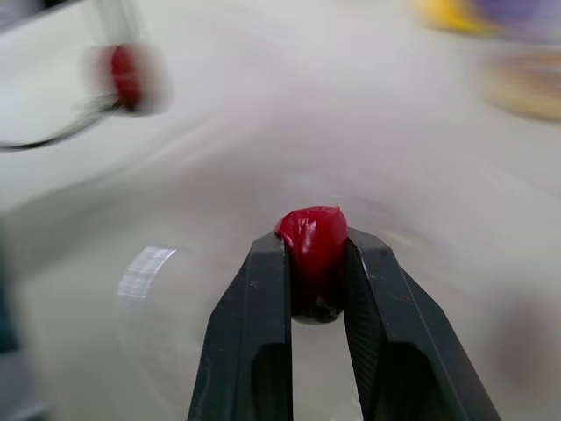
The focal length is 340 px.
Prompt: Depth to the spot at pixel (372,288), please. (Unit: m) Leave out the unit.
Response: 0.066

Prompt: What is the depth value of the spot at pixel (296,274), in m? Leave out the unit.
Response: 0.080

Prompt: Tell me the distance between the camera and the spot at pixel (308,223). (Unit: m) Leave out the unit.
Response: 0.081

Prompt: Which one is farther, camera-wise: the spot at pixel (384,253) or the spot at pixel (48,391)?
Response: spot at pixel (48,391)

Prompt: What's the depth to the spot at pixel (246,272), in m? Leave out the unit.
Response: 0.071

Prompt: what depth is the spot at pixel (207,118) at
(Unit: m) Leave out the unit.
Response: 0.356

